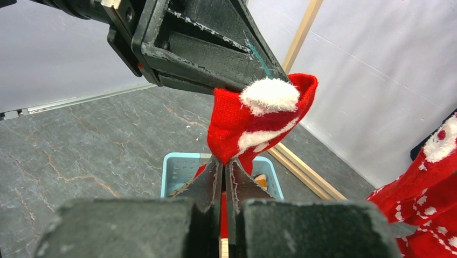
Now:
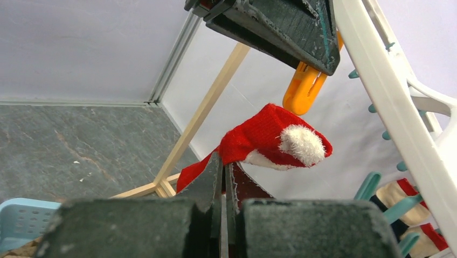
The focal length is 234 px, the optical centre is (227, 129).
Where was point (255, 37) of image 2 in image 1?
moved
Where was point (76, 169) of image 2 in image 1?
[190, 132]
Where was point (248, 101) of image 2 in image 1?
[323, 38]
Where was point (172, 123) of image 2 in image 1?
hidden
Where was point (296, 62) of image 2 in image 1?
moved
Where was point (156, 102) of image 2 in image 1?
hidden
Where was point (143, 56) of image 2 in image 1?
hidden
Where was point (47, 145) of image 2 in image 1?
[163, 117]
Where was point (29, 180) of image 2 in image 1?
[164, 144]
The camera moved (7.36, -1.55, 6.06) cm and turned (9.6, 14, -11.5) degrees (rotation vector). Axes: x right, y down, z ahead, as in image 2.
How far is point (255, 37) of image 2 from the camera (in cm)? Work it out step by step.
In image 1: it moved, so can't triangulate
Depth ≈ 15.1 cm
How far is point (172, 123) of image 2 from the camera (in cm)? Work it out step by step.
In image 1: hidden, so can't triangulate
Depth ≈ 78.2 cm
